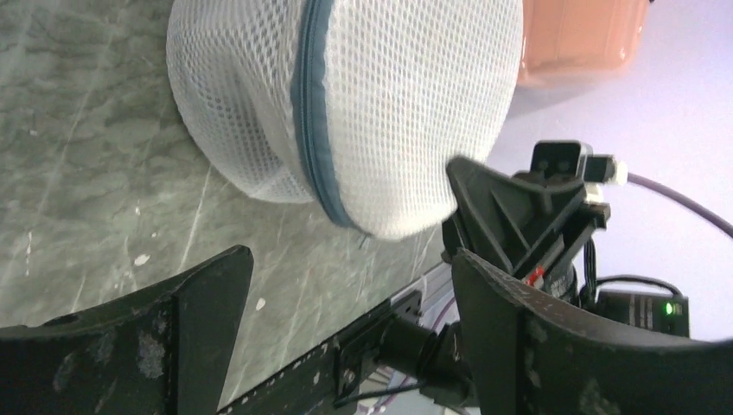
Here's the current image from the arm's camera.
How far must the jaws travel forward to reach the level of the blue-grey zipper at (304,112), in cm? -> 3.2cm
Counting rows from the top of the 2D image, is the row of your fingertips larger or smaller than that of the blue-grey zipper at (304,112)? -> larger
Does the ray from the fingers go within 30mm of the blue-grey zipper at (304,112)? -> no
